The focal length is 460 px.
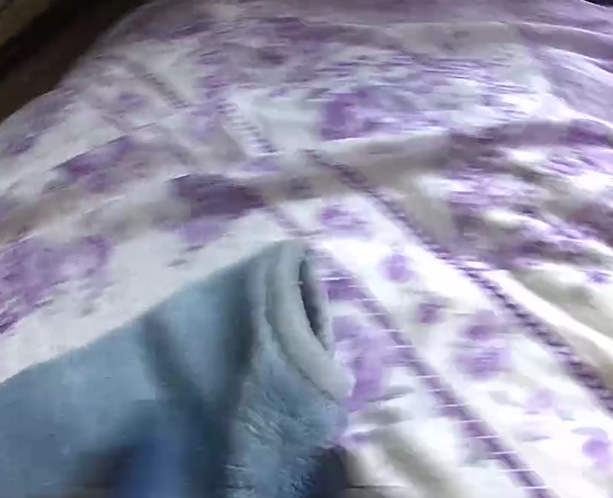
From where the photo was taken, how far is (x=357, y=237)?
5.88 inches

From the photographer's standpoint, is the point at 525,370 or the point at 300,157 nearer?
the point at 525,370

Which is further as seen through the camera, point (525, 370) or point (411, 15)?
point (411, 15)

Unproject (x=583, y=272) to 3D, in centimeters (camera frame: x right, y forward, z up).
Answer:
(8.1, 11.5, -0.4)

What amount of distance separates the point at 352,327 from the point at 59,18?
546 millimetres

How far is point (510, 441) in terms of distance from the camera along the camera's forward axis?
9.3 cm

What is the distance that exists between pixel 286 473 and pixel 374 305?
0.05 meters

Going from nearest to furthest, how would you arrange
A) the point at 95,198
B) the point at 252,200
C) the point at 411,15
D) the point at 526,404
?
the point at 526,404 < the point at 252,200 < the point at 95,198 < the point at 411,15

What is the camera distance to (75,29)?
468 mm

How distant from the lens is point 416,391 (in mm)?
109

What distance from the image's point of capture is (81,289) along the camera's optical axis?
173mm

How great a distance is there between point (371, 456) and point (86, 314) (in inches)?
4.83

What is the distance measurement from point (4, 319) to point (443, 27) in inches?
10.59

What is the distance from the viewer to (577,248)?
121mm

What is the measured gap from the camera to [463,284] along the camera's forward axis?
0.415 ft

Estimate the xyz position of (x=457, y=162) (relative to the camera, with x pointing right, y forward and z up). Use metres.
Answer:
(0.055, 0.158, 0.032)

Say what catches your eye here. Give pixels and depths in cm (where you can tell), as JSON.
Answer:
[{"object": "blue fleece sleeve", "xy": [269, 385]}, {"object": "purple-flowered bedspread", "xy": [484, 179], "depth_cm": 14.9}]

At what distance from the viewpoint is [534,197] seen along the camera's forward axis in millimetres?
138
